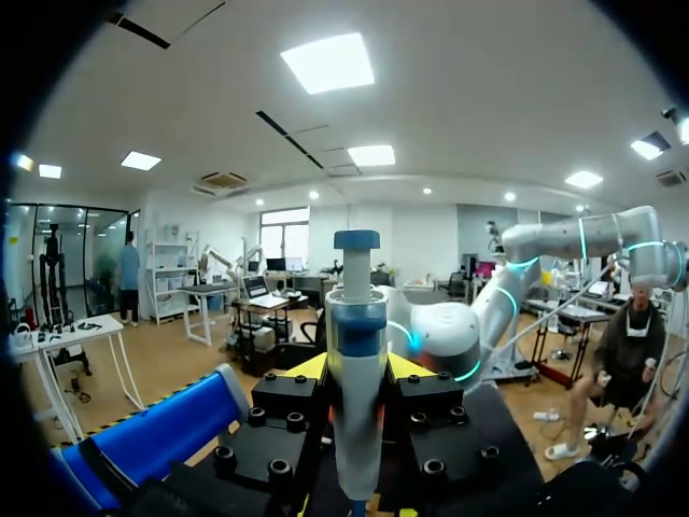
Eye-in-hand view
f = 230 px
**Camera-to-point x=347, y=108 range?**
~1.84 meters

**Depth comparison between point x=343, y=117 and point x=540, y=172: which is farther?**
point x=540, y=172

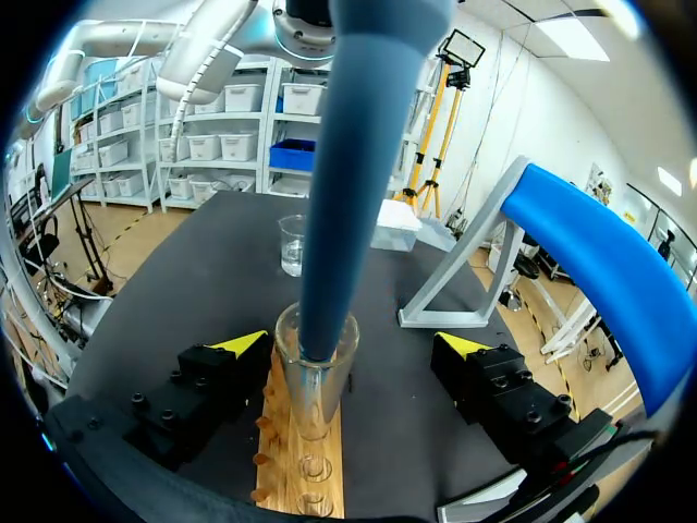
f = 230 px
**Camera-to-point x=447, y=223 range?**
~2.52 meters

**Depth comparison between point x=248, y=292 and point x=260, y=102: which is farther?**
point x=260, y=102

